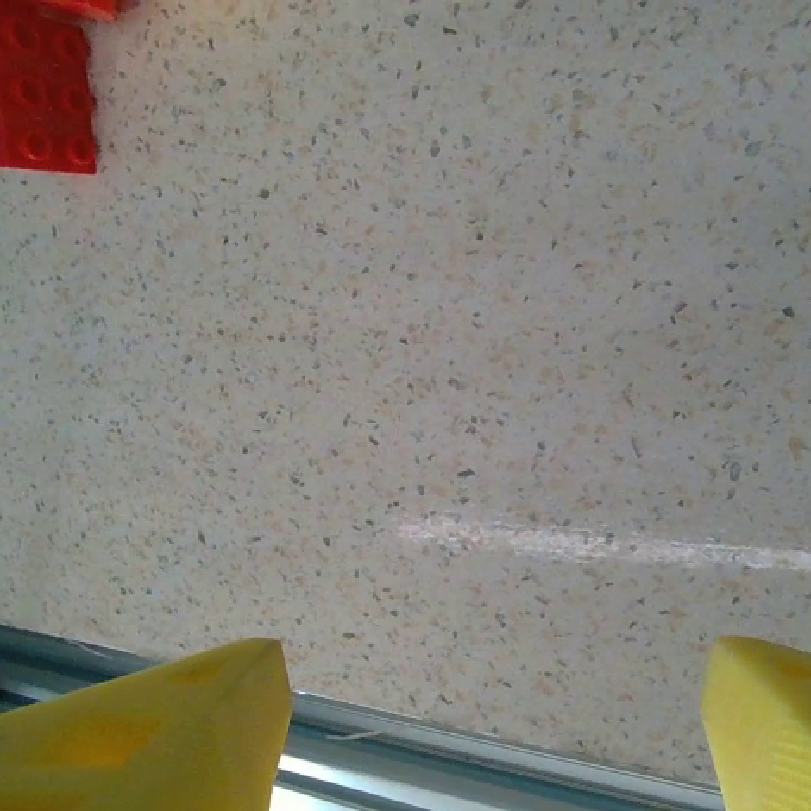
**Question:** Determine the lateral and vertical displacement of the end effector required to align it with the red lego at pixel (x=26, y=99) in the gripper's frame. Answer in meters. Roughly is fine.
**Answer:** left: 0.15 m, up: 0.07 m

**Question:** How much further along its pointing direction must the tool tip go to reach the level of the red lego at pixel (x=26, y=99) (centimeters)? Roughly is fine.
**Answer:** 17 cm

